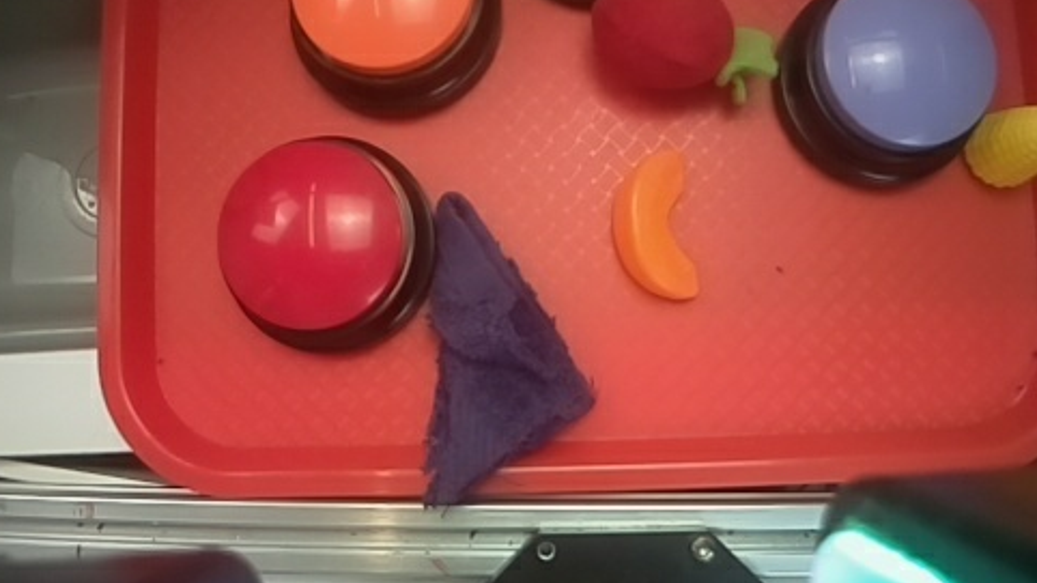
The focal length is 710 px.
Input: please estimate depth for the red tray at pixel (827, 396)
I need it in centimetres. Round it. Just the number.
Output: 29
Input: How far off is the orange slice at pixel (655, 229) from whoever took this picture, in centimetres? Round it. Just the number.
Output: 27
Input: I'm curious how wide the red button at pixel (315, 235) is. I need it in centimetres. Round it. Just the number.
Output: 8
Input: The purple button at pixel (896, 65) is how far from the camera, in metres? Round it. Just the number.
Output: 0.26
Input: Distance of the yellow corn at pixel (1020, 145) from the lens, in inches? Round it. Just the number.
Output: 11
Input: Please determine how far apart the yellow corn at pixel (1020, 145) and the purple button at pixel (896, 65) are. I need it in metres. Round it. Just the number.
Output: 0.06
